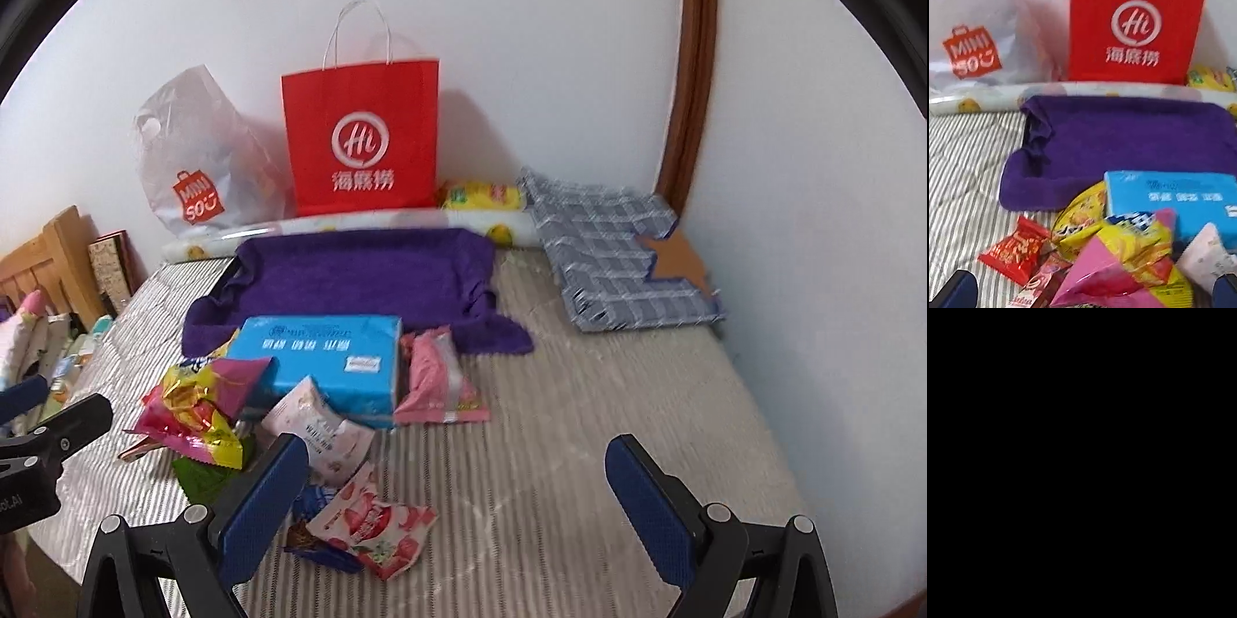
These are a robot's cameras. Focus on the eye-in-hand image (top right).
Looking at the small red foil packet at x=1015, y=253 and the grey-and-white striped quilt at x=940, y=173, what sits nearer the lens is the small red foil packet.
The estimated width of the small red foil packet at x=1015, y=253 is 0.04 m.
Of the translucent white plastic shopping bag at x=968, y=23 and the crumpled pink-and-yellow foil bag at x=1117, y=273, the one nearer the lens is the crumpled pink-and-yellow foil bag.
